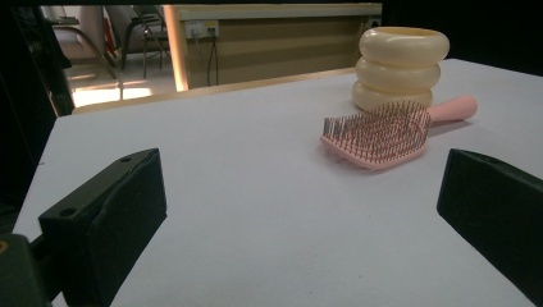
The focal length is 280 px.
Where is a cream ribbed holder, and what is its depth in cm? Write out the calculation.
Pixel: (404, 51)
Opposite edges: (355, 68), (439, 68)
Size in the image = 439 - 355 = 84 px
True size ≈ 9.8 cm
Depth = focal length · true size / size in the image = 280 · 9.8 / 84 = 32.7 cm
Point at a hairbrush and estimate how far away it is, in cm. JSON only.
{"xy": [378, 137], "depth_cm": 27.3}
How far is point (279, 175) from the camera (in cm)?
25.1
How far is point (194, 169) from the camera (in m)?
0.258
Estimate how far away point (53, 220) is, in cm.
5.5
